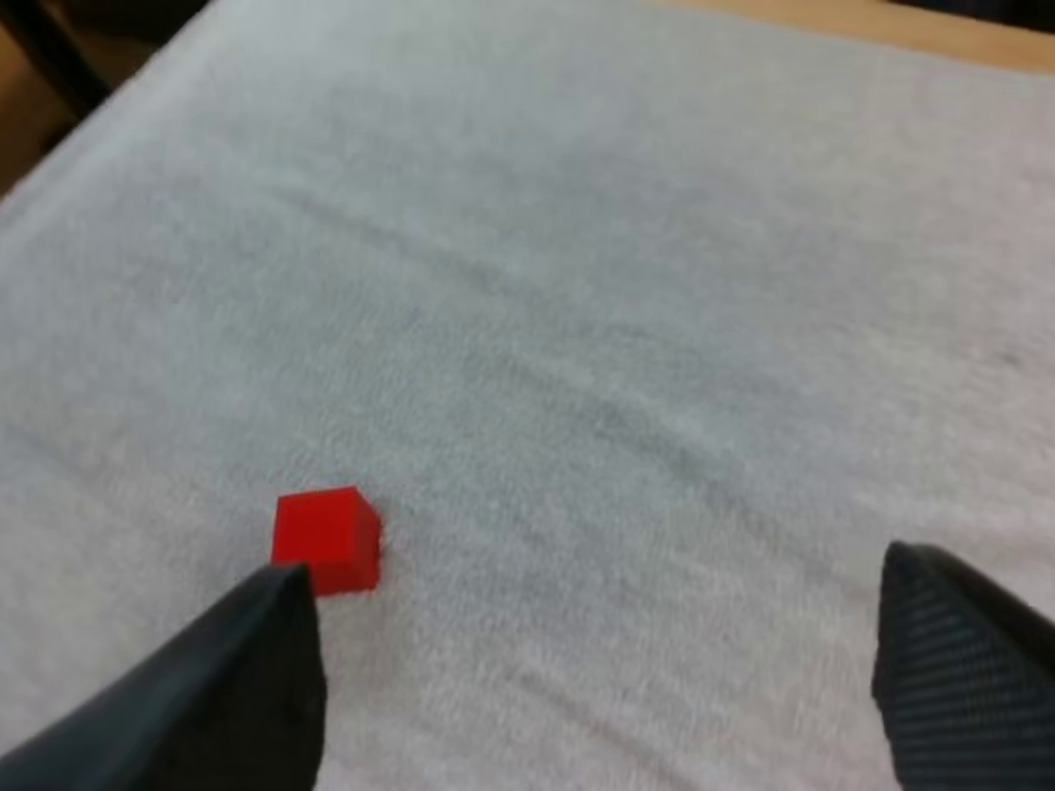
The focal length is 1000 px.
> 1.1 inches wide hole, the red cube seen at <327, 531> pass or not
Nope
